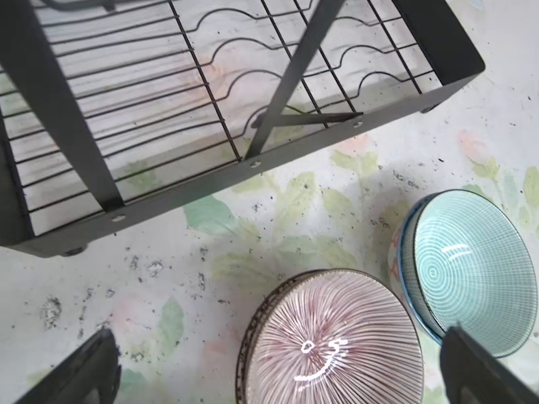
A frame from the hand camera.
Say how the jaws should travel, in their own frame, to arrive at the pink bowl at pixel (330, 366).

0.036 metres right; 0.134 metres down; 0.083 metres forward.

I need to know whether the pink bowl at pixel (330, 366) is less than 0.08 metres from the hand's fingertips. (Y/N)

N.

